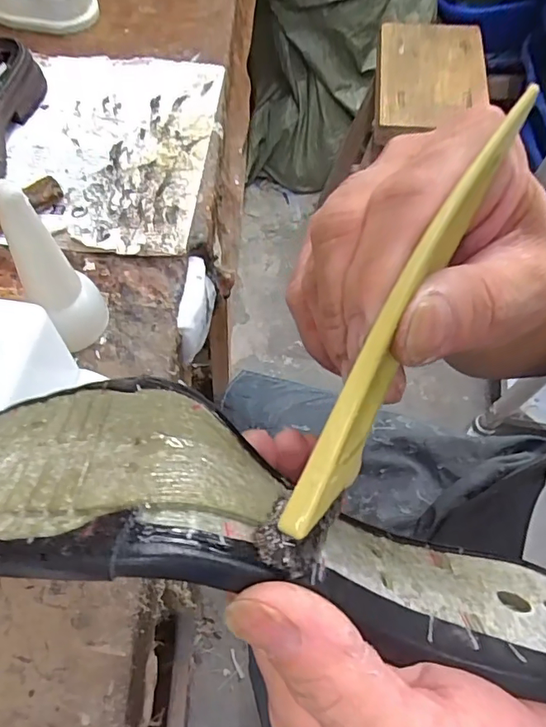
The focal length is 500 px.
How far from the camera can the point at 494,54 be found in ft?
5.162

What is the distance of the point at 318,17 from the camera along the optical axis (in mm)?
1221

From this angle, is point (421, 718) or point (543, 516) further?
point (543, 516)

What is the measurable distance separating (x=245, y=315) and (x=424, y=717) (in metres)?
1.228

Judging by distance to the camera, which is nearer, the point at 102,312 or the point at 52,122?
the point at 102,312

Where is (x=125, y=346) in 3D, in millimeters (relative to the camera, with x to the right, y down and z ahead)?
(-130, -9, 422)

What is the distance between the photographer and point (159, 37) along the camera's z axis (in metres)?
0.662

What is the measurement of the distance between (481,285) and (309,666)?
0.105m

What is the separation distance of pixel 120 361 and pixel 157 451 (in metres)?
0.303

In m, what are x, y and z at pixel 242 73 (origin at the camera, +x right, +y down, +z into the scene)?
(-0.053, -0.378, 0.749)

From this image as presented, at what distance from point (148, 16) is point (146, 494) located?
0.741 meters

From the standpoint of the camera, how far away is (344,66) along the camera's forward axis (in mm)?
1365

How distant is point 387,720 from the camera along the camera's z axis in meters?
0.105

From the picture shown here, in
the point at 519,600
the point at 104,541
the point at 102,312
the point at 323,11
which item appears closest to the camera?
the point at 104,541

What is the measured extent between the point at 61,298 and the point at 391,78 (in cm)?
87.9

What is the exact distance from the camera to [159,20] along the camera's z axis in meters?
0.683

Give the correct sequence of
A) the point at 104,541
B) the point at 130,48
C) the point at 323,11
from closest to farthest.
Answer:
the point at 104,541, the point at 130,48, the point at 323,11

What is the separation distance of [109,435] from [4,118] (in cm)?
53.4

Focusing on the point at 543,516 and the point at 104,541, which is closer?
the point at 104,541

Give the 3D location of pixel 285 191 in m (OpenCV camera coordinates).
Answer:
(0.014, -0.458, 1.531)

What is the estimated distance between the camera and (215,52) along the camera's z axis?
25.84 inches

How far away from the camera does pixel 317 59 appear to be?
131.4 centimetres

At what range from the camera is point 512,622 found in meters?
0.159
